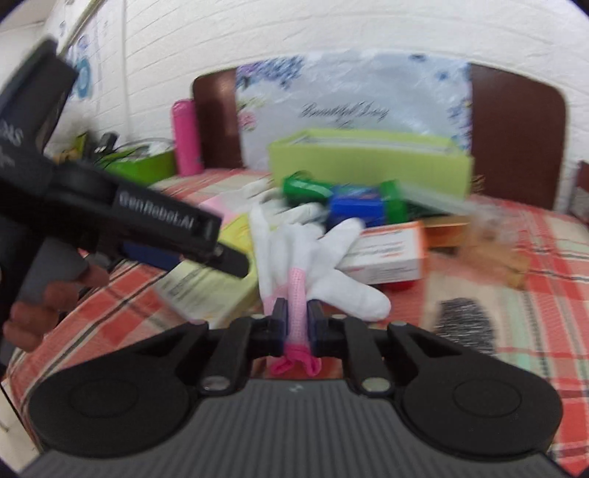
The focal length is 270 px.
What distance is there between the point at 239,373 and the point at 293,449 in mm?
27

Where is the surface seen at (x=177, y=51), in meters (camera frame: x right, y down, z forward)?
(-0.335, -0.535, 0.588)

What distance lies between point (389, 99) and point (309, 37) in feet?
0.71

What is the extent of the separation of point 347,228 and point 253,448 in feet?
0.66

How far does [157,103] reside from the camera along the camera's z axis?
70.5 cm

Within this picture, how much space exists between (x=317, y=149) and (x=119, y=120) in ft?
3.00

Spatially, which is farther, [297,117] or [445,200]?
[297,117]

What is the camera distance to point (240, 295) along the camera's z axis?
7.87 inches

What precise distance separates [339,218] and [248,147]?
420 millimetres

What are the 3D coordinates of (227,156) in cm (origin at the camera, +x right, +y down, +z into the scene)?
(-17.1, -20.9, 65.0)

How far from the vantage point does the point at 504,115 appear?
1.114 feet

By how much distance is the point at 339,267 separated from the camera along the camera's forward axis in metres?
0.22

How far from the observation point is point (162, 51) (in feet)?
1.99

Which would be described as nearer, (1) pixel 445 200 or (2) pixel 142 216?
(2) pixel 142 216

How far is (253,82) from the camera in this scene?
0.53 m

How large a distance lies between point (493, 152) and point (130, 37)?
1.11 m

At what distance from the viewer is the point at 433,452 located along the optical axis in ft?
0.11

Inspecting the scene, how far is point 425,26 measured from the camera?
0.34m

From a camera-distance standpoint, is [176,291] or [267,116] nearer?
[176,291]

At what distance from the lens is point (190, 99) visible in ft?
1.98

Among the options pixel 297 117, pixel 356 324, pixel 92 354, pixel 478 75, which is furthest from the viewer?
pixel 297 117

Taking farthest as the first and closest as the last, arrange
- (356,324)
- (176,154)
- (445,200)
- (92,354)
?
(176,154) > (445,200) > (92,354) > (356,324)

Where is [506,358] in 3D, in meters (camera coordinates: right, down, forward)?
(0.157, 0.089, 0.144)
